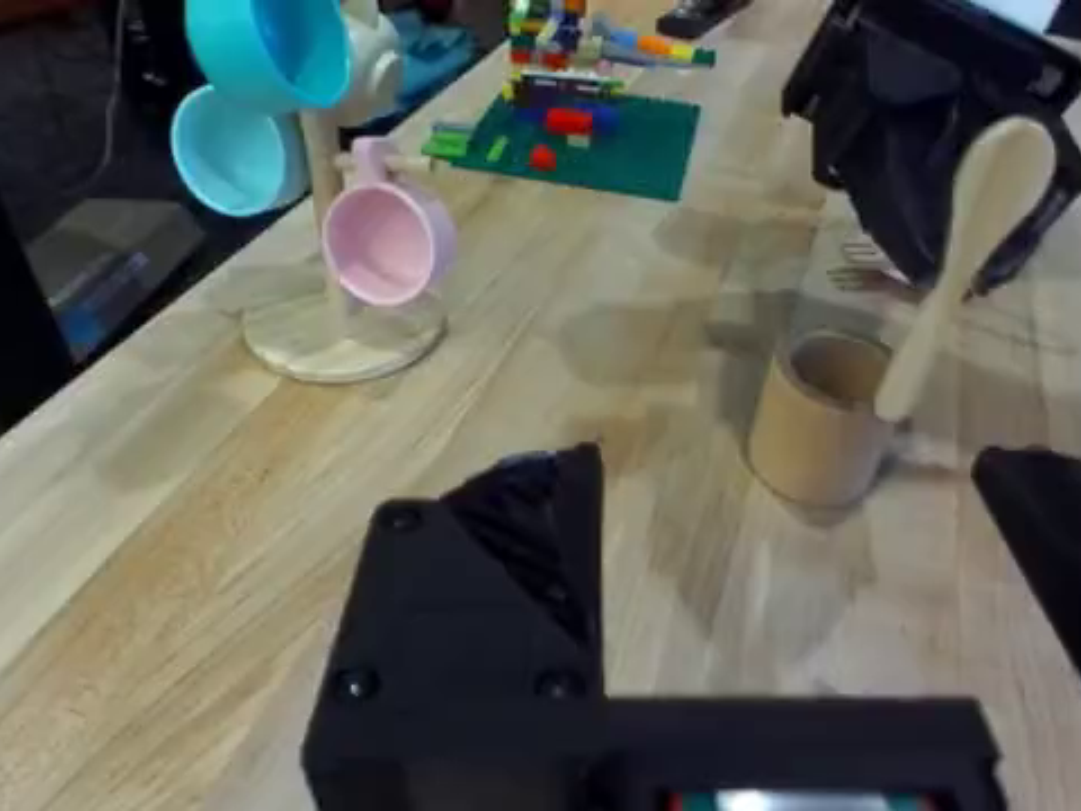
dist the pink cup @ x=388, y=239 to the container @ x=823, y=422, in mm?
My estimate is 211 mm.
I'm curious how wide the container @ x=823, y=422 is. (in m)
0.059 m or so.
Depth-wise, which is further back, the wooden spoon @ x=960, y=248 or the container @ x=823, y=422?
The container is further away.
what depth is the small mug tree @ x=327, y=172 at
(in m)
0.368 m.
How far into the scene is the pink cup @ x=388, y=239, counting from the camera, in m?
Around 0.379 m.
